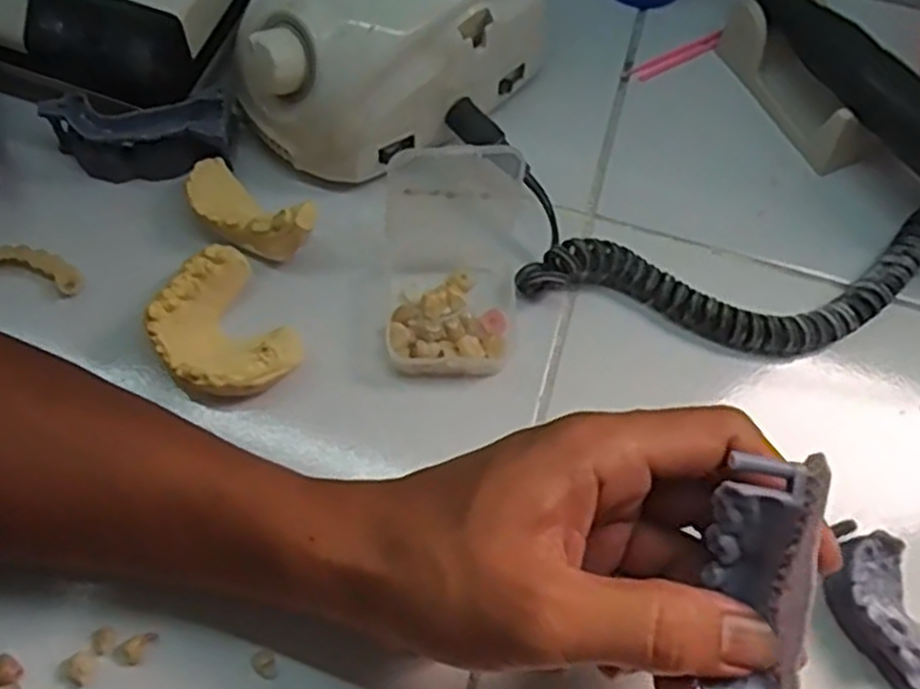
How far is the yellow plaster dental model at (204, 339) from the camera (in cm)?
33.4
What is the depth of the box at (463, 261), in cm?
33.0
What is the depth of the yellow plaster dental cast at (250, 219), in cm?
35.7
